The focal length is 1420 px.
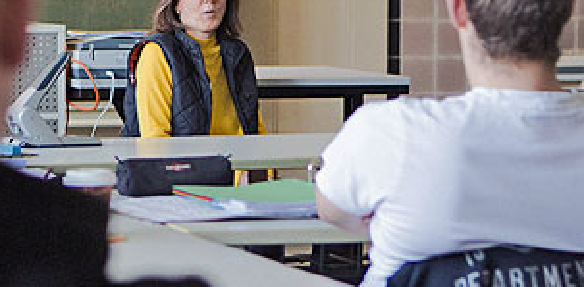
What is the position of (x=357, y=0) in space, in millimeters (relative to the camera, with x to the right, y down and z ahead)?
(297, -651, 6517)

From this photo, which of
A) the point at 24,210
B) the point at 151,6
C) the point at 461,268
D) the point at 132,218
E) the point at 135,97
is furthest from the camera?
the point at 151,6

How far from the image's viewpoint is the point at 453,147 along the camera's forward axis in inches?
68.8

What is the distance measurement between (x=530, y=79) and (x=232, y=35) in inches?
108

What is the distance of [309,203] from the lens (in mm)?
2669

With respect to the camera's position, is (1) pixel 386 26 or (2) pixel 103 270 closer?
(2) pixel 103 270

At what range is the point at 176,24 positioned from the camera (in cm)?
446

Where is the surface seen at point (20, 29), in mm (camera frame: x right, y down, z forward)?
(-149, -62, 767)

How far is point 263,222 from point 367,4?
406cm

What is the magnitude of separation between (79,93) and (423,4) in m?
1.70

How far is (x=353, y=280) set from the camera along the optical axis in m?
2.86

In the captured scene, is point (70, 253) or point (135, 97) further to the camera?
point (135, 97)

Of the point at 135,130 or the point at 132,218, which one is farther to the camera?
the point at 135,130

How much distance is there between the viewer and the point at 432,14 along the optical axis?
668cm

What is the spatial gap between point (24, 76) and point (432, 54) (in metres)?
3.29

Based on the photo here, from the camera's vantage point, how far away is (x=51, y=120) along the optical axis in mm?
4959

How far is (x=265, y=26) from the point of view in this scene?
6.44m

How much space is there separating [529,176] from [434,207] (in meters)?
0.12

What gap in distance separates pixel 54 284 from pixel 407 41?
600cm

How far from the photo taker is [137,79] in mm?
4350

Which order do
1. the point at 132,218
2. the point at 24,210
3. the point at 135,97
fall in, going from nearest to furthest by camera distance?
the point at 24,210, the point at 132,218, the point at 135,97

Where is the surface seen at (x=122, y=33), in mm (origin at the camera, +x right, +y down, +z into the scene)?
(-699, -454, 5820)

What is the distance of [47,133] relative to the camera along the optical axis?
3.62m
